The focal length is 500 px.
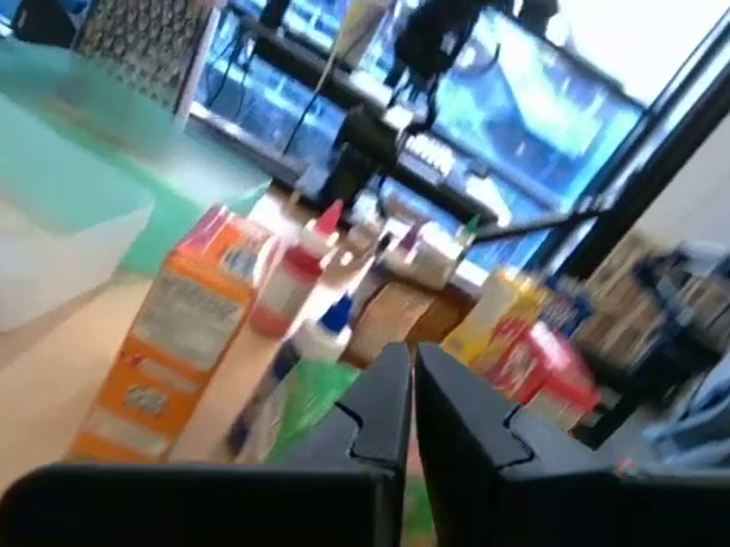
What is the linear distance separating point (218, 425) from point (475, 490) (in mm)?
267

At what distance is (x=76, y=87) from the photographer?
1.768 ft

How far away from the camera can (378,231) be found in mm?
630

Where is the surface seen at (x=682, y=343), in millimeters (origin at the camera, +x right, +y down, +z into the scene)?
(519, 115, 814)

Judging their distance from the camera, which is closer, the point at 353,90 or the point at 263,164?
the point at 263,164

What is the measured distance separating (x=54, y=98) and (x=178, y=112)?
12.7 centimetres

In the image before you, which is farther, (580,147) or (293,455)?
(580,147)

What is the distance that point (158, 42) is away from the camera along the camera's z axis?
1.749 ft

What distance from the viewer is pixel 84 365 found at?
0.284 metres

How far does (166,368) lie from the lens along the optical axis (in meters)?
0.215

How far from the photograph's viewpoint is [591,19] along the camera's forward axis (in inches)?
105.37

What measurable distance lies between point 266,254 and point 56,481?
205 mm

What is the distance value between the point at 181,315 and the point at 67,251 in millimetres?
112

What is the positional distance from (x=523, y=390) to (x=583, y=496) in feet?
1.076

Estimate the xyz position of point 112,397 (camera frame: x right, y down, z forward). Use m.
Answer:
(-0.113, 0.056, 0.221)

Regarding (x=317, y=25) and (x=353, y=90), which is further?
(x=317, y=25)

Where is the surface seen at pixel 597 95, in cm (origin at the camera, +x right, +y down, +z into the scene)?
(132.7, -101.9, 285.1)

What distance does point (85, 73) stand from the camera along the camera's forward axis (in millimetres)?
534

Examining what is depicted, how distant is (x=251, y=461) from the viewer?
0.184 m

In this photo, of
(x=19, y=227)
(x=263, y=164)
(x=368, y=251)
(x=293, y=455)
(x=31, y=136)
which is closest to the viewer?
(x=293, y=455)

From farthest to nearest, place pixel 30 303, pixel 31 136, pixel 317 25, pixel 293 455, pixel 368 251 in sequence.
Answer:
pixel 317 25 → pixel 368 251 → pixel 31 136 → pixel 30 303 → pixel 293 455

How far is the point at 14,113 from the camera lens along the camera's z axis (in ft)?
1.194

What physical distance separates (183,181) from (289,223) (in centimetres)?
13.9
